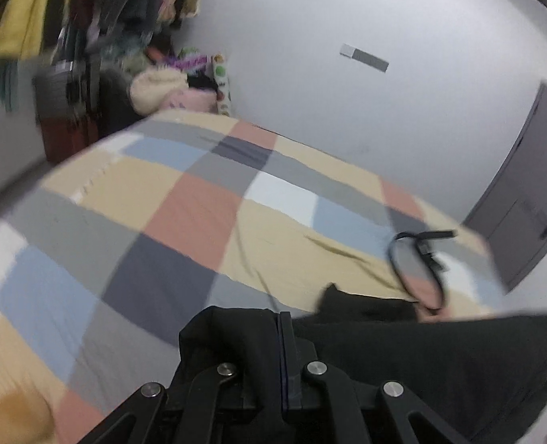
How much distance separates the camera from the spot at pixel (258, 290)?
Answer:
Roughly 16.8 in.
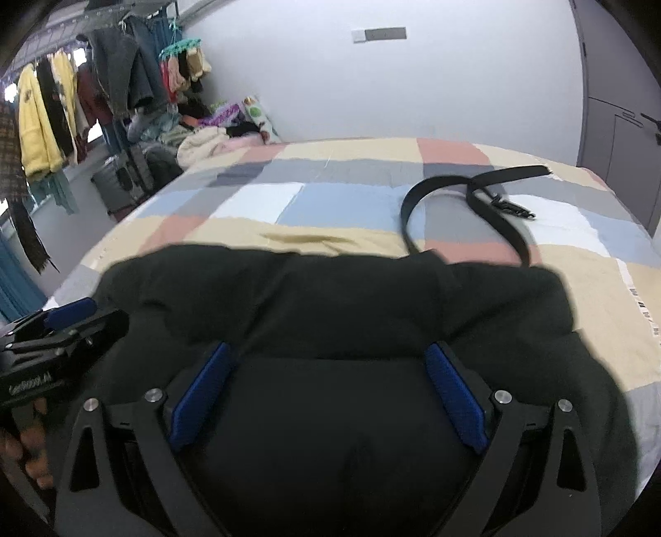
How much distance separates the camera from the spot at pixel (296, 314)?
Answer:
Roughly 5.0 in.
